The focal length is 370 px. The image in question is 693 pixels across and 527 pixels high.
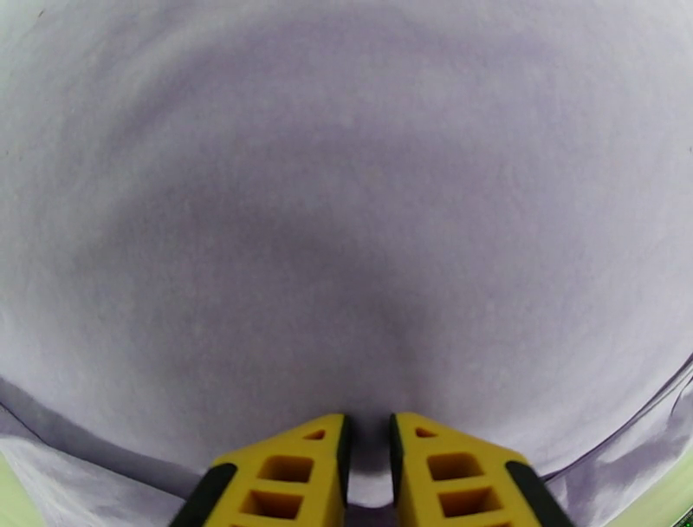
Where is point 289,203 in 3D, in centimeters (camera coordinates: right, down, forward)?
(-1.5, -1.2, 8.2)

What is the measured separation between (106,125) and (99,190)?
17mm

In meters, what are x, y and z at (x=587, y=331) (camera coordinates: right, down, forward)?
(0.074, 0.024, 0.098)

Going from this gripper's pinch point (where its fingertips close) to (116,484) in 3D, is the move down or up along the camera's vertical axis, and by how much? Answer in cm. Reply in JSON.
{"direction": "down", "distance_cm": 3.4}

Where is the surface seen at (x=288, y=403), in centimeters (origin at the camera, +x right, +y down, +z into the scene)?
(-1.8, 3.8, 8.8)

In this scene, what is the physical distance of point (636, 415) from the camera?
10.9cm

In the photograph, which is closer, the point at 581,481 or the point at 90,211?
the point at 90,211

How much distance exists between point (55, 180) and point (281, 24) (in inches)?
2.99

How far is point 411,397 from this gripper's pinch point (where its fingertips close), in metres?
0.02

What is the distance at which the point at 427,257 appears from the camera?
8.8 cm

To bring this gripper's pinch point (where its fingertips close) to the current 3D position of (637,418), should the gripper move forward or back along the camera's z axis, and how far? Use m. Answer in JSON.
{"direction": "forward", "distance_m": 0.019}

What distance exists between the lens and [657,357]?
0.351ft

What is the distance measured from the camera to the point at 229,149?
78 millimetres

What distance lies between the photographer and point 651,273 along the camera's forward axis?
0.10m

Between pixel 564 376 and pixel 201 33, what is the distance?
0.480 ft

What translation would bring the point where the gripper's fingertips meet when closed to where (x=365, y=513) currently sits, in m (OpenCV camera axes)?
(0.000, 0.035, 0.005)

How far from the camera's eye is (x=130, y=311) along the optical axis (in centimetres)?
8.0

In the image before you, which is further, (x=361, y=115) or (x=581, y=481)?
(x=581, y=481)

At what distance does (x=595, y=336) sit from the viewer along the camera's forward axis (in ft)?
0.32

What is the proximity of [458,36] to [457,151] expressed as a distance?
0.03 metres

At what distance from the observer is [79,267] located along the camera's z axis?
3.00 inches

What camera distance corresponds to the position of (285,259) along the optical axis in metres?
0.08

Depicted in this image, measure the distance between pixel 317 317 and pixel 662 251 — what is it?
12.8cm

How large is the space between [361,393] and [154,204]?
0.232 feet
